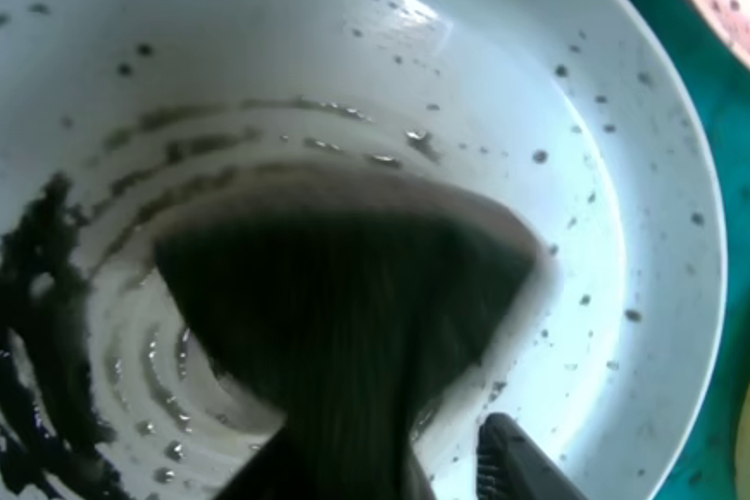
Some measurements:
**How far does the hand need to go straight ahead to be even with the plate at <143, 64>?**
Roughly 3.0 centimetres.

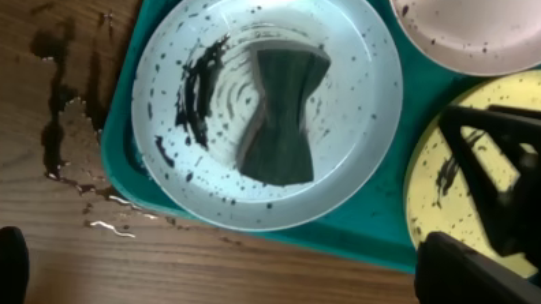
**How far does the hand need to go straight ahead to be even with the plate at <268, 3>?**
Roughly 22.2 centimetres.

